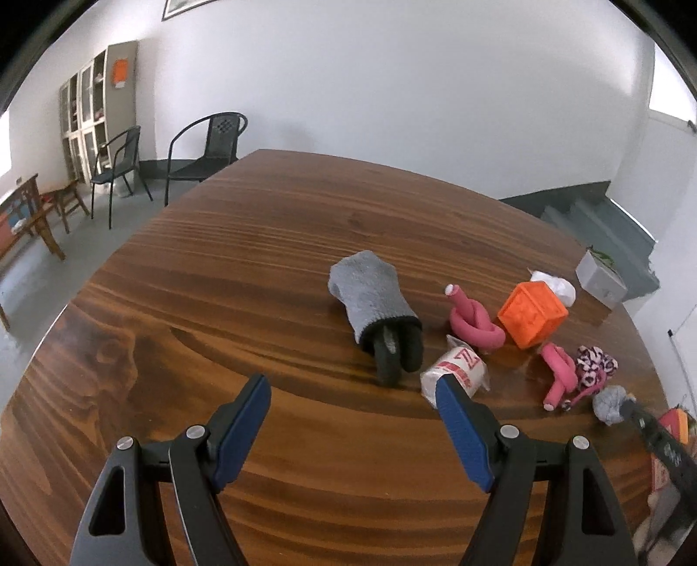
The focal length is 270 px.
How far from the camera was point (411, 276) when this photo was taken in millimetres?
303

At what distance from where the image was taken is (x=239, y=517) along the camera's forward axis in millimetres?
115

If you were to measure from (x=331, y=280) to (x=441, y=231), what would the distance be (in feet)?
0.829

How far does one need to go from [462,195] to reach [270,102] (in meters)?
1.730

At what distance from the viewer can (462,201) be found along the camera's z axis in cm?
52.9

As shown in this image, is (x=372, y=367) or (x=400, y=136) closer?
(x=372, y=367)

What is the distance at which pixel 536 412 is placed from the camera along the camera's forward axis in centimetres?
19.5

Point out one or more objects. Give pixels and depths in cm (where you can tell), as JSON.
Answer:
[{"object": "grey glove", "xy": [370, 296], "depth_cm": 20.0}, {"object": "small wrapped tissue pack", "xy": [458, 370]}]

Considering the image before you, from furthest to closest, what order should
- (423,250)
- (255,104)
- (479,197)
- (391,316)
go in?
(255,104) → (479,197) → (423,250) → (391,316)

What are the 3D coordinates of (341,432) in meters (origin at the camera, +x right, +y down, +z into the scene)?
(-0.008, 0.087, 0.170)

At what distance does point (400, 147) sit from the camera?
5.089ft

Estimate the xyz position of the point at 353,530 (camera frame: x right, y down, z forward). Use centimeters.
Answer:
(0.1, 13.8, 12.2)

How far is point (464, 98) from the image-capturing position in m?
1.191

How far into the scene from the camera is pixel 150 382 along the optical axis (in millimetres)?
163

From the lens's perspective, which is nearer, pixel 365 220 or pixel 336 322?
pixel 336 322

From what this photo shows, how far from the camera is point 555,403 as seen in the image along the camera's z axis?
0.620 ft

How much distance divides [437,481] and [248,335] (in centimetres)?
18.6

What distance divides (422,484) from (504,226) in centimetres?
52.0
